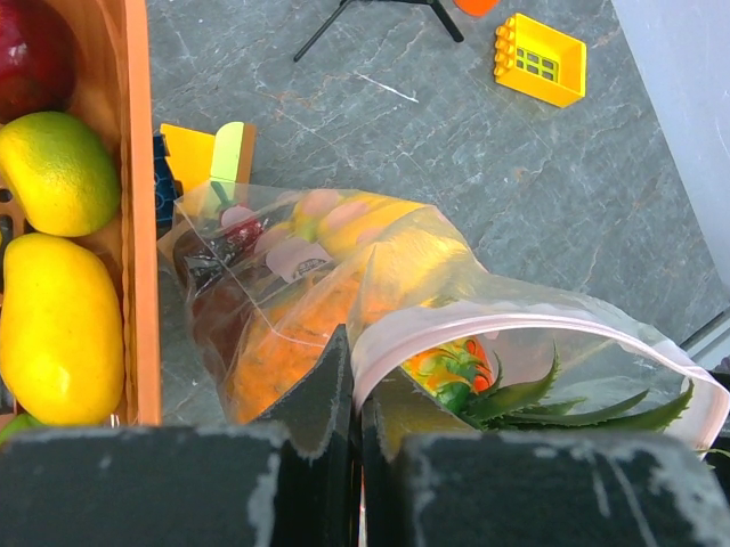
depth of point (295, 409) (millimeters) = 84
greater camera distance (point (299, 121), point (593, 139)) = point (593, 139)
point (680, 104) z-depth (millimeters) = 632
